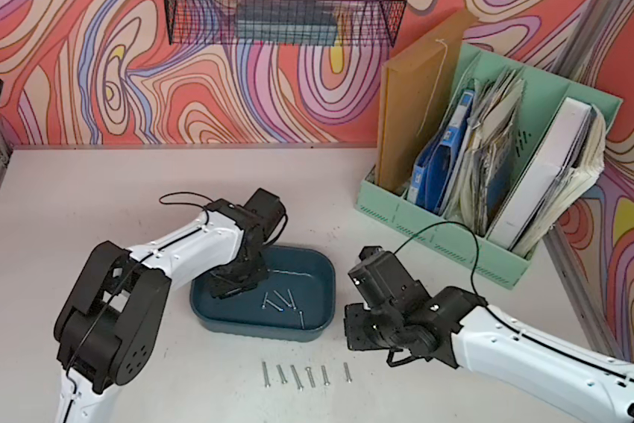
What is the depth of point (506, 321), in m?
0.57
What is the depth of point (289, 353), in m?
0.93
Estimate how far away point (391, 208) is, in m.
1.05
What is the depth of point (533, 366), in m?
0.52
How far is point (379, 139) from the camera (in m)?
0.98
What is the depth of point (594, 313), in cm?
102.6
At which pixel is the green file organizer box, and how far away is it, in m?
(488, 160), 0.911 m
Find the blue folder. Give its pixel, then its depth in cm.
(432, 174), 100.2 cm
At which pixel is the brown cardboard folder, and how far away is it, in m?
(417, 80), 0.889 m
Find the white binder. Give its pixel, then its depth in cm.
(564, 138), 87.3 cm
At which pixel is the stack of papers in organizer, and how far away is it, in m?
(495, 96), 0.948 m
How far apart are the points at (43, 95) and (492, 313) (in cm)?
95.3
